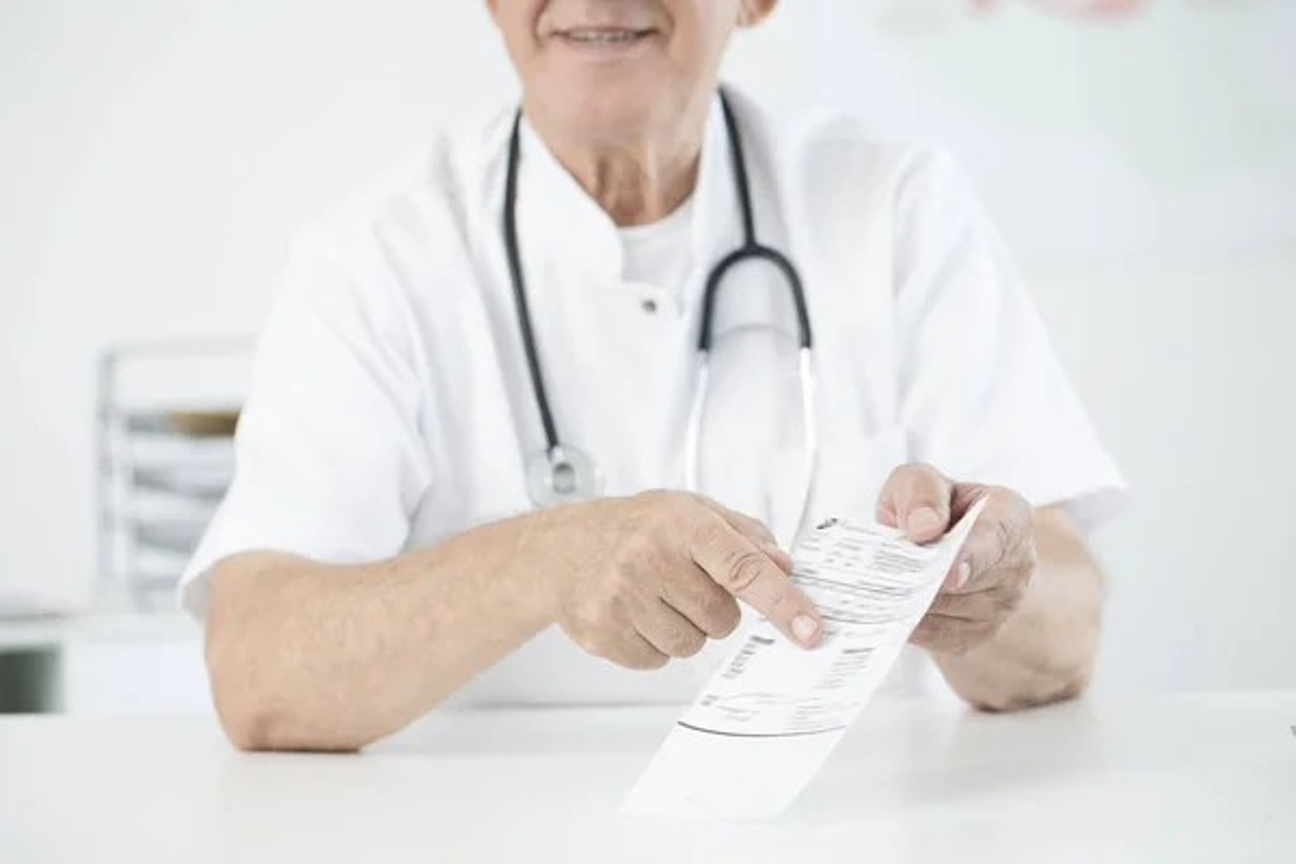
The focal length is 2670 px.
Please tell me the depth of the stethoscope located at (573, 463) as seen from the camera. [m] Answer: approximately 1.76 m
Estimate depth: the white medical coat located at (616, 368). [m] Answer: approximately 1.80 m
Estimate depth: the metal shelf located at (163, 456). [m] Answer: approximately 3.09 m
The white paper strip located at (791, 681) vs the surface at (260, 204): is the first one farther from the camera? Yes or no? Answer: no
